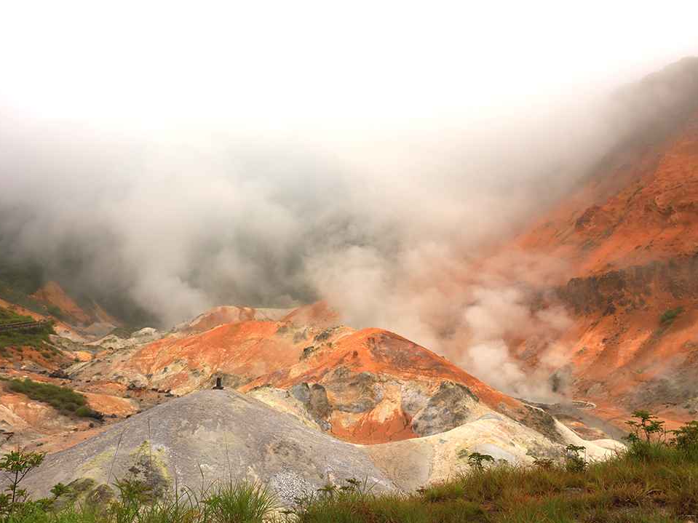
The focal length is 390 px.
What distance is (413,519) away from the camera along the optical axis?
406cm

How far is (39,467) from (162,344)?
2004 inches

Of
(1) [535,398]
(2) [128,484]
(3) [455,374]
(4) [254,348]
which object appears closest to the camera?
(2) [128,484]

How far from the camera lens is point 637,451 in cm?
529

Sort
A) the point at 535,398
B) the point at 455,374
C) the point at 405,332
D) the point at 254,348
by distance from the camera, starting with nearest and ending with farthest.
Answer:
the point at 455,374 < the point at 535,398 < the point at 254,348 < the point at 405,332

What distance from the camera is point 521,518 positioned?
3585mm

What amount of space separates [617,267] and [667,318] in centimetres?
1033

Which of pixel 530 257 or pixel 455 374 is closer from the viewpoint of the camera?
pixel 455 374

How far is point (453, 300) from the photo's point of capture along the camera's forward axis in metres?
71.3

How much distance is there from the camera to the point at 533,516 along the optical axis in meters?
3.70

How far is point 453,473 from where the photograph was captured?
13.9 meters

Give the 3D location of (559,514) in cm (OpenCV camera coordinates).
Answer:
(206, 246, 367)

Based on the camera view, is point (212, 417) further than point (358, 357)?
No

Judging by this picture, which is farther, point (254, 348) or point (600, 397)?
point (254, 348)

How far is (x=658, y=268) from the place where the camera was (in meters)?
44.8

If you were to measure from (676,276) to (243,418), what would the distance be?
169ft

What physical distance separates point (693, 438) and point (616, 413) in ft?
118

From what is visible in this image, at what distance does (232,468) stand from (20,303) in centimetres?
9483

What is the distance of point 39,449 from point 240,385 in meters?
25.9

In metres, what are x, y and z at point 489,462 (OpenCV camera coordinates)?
(4.92, 6.97, 13.26)

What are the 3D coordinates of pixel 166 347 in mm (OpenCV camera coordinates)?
(-25137, 11996, 57012)

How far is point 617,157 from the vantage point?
2876 inches

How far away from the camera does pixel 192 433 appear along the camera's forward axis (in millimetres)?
11319
